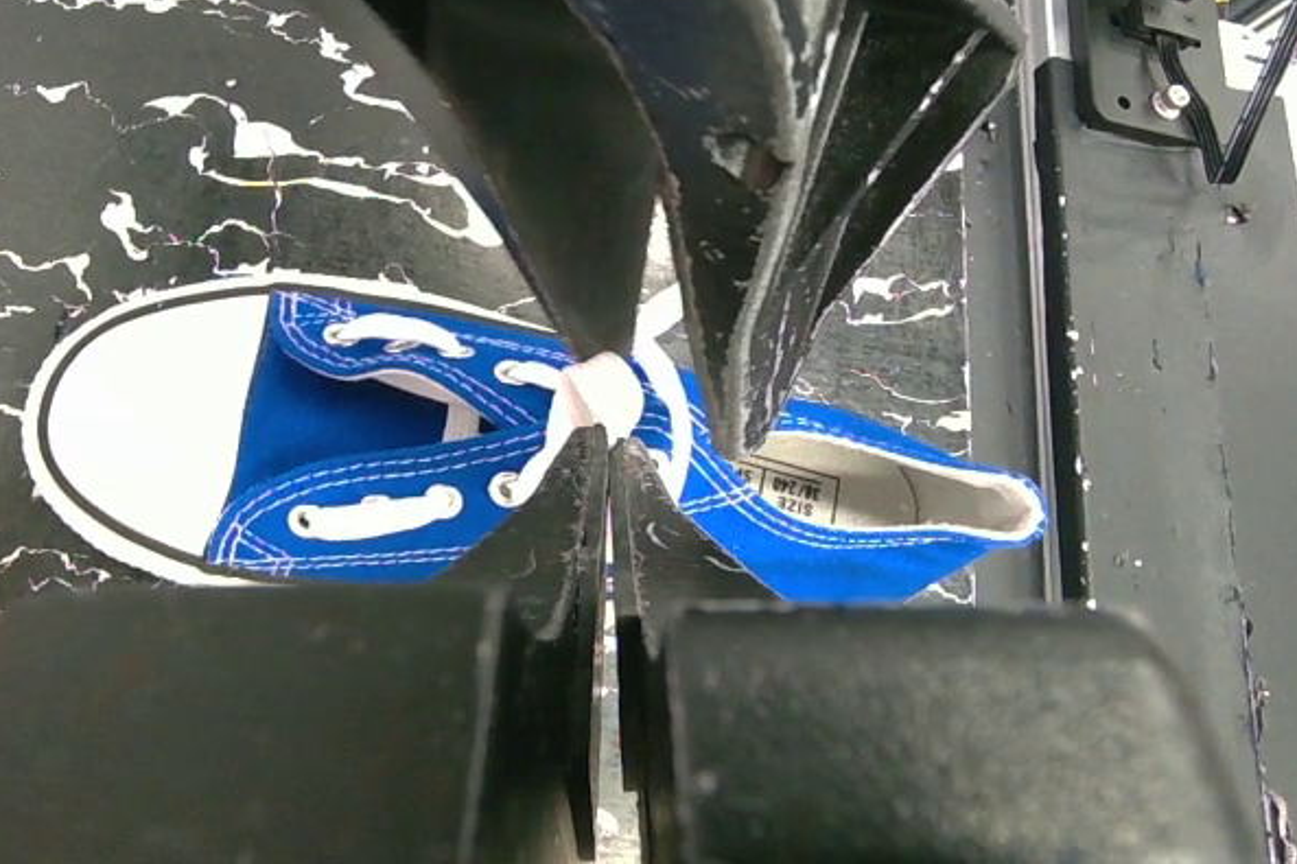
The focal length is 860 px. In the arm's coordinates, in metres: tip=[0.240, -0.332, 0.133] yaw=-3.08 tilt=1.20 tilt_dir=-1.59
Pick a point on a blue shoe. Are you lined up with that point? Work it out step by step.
Blue shoe: at (226, 432)
Spot straight below the gripper: (538, 532)
Offset right in the picture: about -0.082 m
Offset up in the picture: about 0.017 m
Picture right, in the arm's axes = (cos(yaw), sin(yaw)) = (cos(-3.08), sin(-3.08)) = (-0.998, -0.062)
Picture up, in the arm's axes = (-sin(yaw), cos(yaw)) = (0.062, -0.998)
Move = offset right * picture right + offset up * picture up = -0.082 * (-0.998, -0.062) + 0.017 * (0.062, -0.998) = (0.083, -0.012) m
Target = tip + move = (0.240, -0.332) + (0.083, -0.012) = (0.323, -0.344) m
Length of the move = sqrt(0.083^2 + (-0.012)^2) = 0.084 m
Lined up (within 0.02 m)? 0.084 >= 0.02, so no
